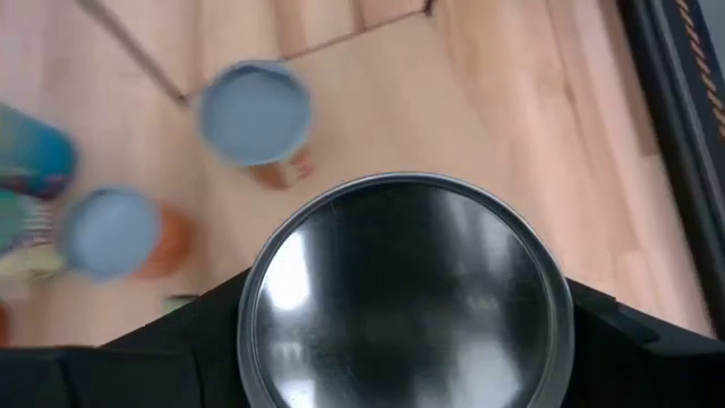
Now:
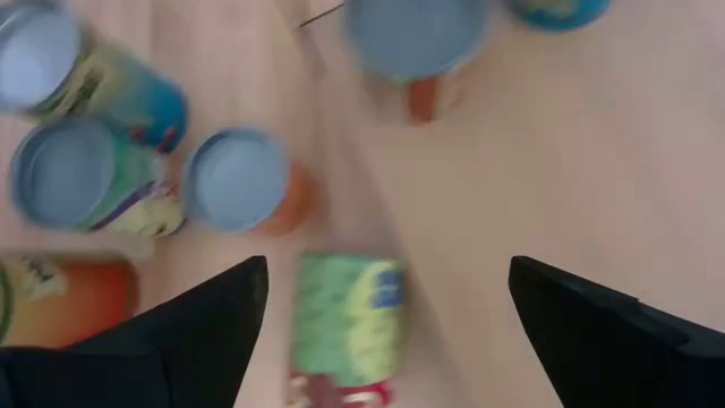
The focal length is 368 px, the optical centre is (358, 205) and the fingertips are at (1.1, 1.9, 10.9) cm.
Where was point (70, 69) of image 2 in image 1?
out of view
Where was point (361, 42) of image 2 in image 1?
[220, 130]
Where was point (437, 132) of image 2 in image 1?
[291, 196]
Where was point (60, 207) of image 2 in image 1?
out of view
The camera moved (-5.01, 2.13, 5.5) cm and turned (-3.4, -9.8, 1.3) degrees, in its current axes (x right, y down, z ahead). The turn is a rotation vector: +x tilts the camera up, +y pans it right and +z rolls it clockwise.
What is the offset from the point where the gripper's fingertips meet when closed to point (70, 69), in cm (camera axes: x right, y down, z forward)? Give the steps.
Same point in image 1: out of view, so can't triangulate
Depth by eye ≈ 19.5 cm
Right of the camera ≈ -15.5 cm
Down from the camera ≈ -7.3 cm
Offset = (right, down, depth) - fingertips = (-15.5, -7.3, 19.5) - (1.1, 1.9, 10.9) = (-16.6, -9.2, 8.6) cm
Between the fingers? no
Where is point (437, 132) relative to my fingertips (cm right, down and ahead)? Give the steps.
Same point in image 1: (291, 196)
Lens distortion: small
With the camera's turn undone = (291, 196) rotated by (3.4, 9.8, -1.3) degrees = (354, 175)
Shift in x = 354 - 437 = -83 px
Pixels from centre = 354 - 358 = -4 px
Depth = (focal length × move right - pixels from centre × move ahead) / shift = (368 × (-5.01) - (-4) × 5.5) / (-83) = (-1843.68 - (-22)) / (-83) = -1821.68 / (-83) = 21.9 cm
Right of the camera = (x - centre x) × depth / focal length = (437 - 358) × 21.9 / 368 = 4.7 cm
Down from the camera = (y - centre y) × depth / focal length = (132 - 205) × 21.9 / 368 = -4.3 cm
Offset = (right, down, depth) - fingertips = (4.7, -4.3, 21.9) - (1.1, 1.9, 10.9) = (3.6, -6.2, 11.0) cm
Between the fingers? no
